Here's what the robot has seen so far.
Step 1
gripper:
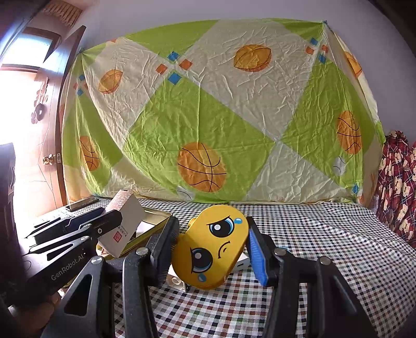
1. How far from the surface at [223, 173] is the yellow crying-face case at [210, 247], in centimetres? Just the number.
40.7
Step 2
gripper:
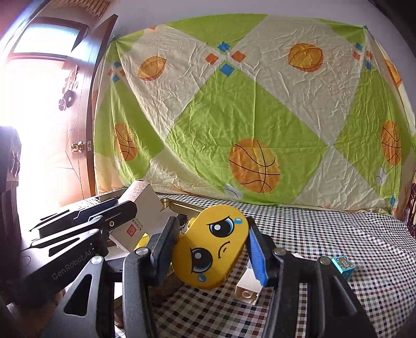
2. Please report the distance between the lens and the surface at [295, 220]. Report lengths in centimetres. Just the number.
38.7
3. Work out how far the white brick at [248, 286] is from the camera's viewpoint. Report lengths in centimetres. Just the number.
16.0
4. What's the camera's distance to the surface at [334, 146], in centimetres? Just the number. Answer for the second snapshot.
36.4
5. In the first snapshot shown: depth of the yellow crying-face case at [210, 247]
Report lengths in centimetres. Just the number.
9.5
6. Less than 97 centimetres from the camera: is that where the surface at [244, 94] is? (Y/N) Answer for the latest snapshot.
Y
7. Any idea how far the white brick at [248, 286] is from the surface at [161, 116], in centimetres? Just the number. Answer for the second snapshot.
54.8
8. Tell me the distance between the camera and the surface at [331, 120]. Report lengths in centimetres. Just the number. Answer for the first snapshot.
40.4
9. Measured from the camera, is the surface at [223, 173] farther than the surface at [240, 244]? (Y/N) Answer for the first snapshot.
Y
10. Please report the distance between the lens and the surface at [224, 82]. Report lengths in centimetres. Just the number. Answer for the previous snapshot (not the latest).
44.1
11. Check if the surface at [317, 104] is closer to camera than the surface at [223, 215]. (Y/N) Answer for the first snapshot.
N
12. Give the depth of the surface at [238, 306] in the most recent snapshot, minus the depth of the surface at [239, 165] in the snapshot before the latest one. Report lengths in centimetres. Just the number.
-32.8
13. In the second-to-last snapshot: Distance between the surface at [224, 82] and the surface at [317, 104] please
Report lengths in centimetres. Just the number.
32.5
